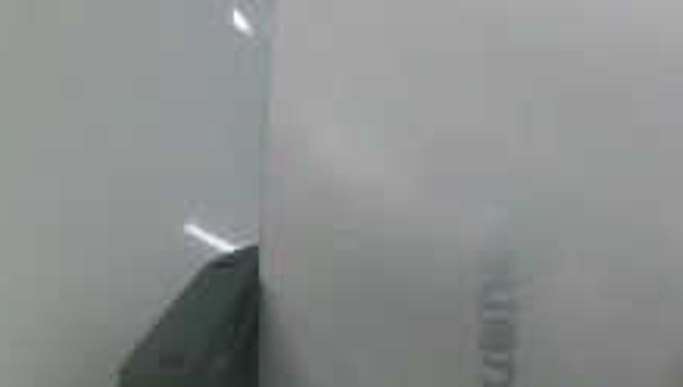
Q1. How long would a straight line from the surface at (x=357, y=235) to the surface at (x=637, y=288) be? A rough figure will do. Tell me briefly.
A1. About 4cm, straight-line.

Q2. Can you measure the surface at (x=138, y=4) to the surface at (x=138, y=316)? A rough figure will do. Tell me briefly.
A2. Best guess: 9cm.

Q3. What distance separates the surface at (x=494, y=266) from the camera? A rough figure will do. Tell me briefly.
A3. Somewhere near 8cm.

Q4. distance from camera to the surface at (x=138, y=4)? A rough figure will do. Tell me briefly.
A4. Around 21cm.

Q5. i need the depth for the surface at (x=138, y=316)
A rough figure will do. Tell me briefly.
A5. Looks like 18cm.

